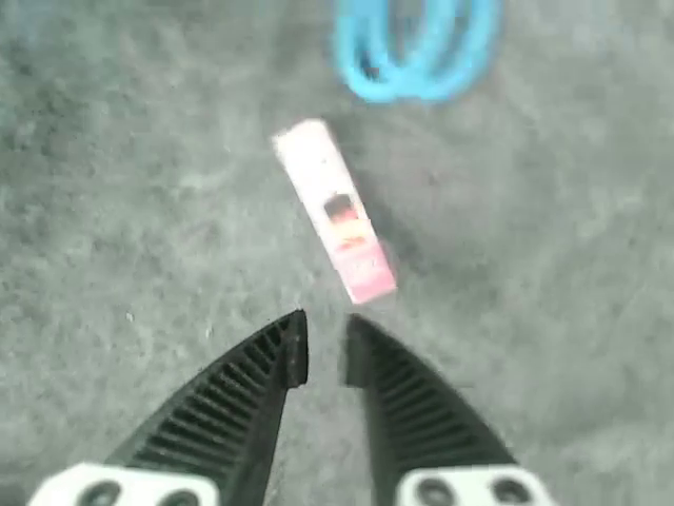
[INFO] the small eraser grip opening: 1.8 cm
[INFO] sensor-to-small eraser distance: 15.7 cm
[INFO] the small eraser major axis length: 6.6 cm
